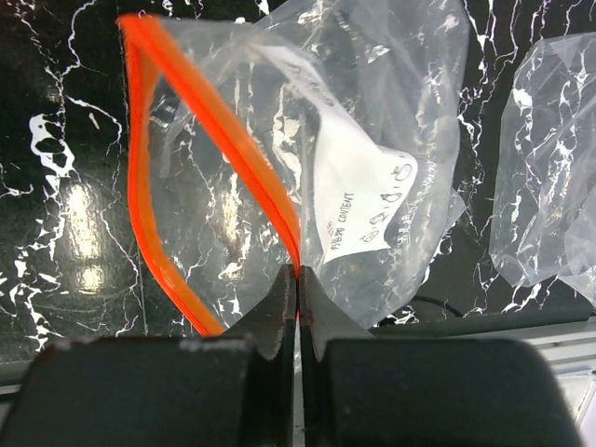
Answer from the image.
Estimate how much forward motion is left before the fingertips draw even with the bag @ (543, 233). 6.2 inches
The gripper needs to line up with the bag @ (543, 233); what side-to-side move does that take? right by 10.1 inches
